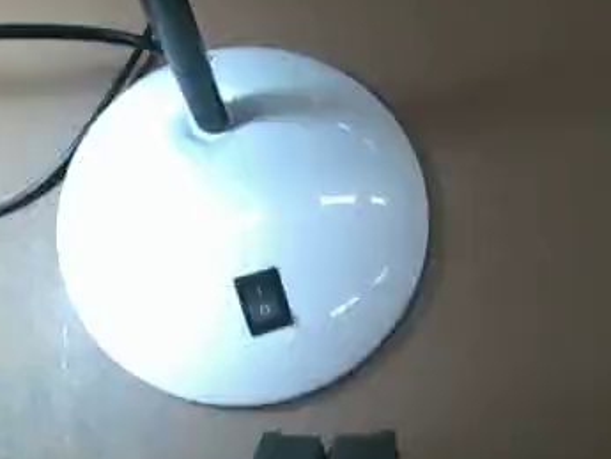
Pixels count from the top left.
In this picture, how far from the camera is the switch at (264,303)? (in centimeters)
Around 24.8 centimeters
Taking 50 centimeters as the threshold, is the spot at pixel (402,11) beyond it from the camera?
No
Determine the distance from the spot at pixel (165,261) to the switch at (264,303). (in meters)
Around 0.040 meters
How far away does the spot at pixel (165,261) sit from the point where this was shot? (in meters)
Around 0.257 meters
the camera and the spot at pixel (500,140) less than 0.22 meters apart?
No
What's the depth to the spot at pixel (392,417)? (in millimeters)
Around 247 millimeters
